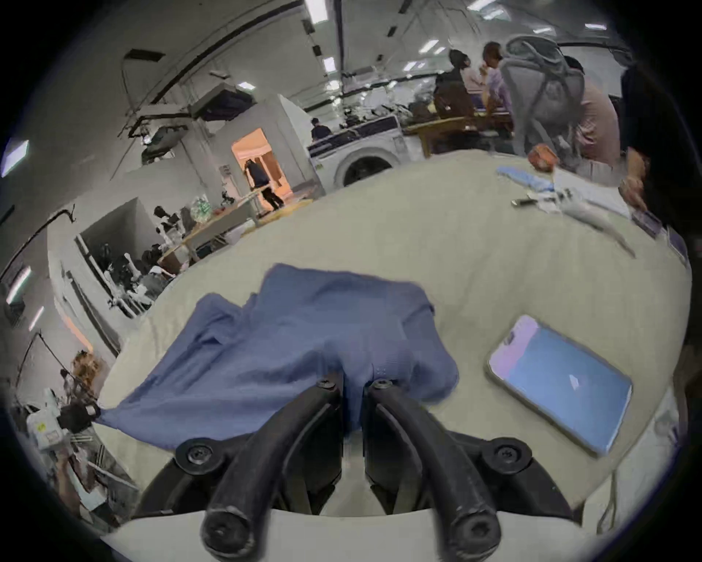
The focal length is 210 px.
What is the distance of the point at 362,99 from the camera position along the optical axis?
5369 millimetres

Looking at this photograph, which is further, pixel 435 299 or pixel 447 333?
pixel 435 299

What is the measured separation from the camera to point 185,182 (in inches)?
154.70

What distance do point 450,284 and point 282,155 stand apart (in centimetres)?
622.2

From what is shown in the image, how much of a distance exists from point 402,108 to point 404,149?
41.2cm

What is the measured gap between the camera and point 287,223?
78.4cm

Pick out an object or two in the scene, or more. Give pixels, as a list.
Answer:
- phone (557,384)

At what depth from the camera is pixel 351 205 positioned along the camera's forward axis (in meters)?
0.62

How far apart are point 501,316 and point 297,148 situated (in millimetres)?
6225

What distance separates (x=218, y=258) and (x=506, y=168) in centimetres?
119.4

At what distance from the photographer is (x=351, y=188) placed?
33.68 inches

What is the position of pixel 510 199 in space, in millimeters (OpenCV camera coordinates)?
(322, -165, 317)

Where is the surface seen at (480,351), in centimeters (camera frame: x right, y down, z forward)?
(11.6, 6.2, 15.5)

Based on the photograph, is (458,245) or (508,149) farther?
(508,149)

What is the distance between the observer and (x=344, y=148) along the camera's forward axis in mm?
1062

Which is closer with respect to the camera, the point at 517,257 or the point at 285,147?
the point at 517,257

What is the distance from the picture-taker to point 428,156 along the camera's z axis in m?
1.10

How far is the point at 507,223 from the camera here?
26.8 centimetres
